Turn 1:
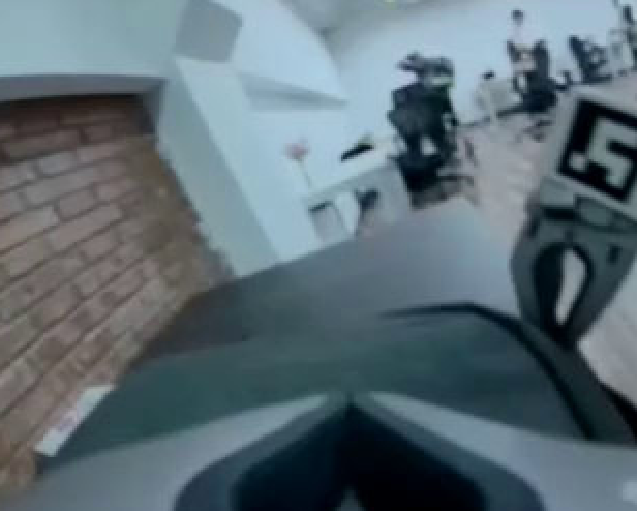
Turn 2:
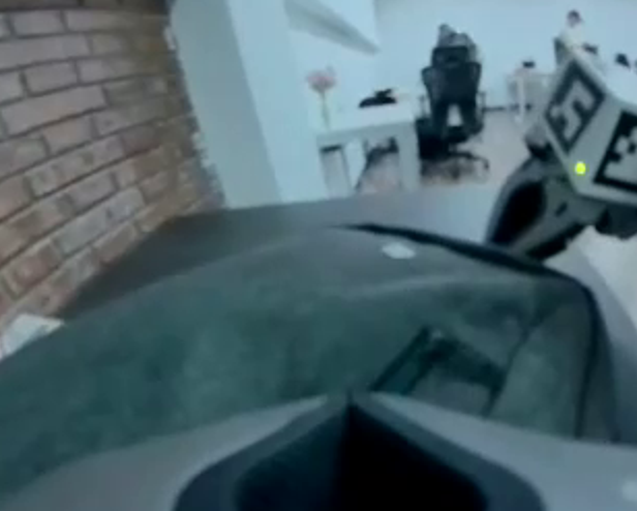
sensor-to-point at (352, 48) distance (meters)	3.0
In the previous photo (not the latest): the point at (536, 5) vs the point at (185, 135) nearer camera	point at (185, 135)
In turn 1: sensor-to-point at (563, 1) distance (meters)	3.2
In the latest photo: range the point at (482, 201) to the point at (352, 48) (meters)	3.3
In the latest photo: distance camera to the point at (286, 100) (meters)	1.0
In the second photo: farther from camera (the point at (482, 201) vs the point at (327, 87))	point at (327, 87)
